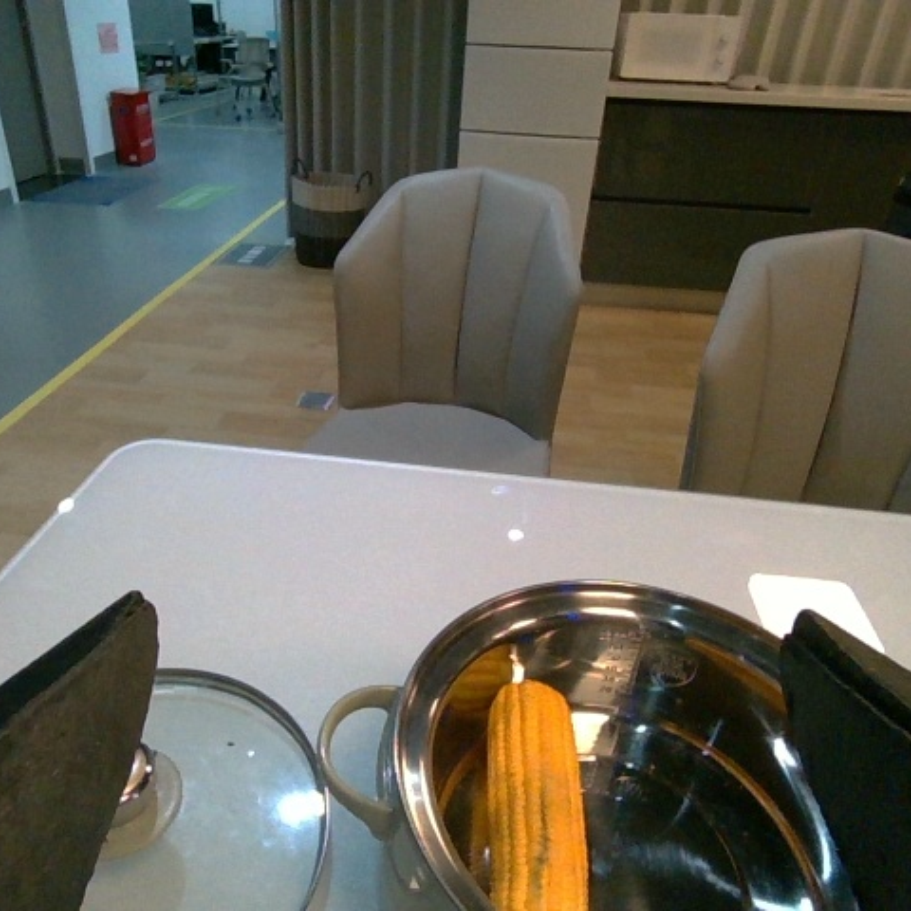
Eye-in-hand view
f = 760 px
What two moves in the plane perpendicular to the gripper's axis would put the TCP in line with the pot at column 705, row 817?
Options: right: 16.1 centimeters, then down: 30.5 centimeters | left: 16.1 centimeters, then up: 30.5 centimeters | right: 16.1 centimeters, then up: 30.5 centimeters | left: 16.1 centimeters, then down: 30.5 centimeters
right: 16.1 centimeters, then down: 30.5 centimeters

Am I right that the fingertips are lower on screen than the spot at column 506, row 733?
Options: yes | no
no

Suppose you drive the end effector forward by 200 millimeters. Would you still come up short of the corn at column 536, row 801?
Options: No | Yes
No

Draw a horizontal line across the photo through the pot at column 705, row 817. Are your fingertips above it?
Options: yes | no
yes

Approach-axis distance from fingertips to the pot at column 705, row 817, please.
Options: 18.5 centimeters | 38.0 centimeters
18.5 centimeters

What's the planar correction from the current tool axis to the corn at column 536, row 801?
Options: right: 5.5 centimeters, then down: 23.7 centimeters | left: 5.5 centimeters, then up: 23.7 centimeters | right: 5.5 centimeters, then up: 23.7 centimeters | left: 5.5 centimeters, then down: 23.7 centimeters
right: 5.5 centimeters, then down: 23.7 centimeters

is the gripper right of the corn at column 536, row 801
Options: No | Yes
No

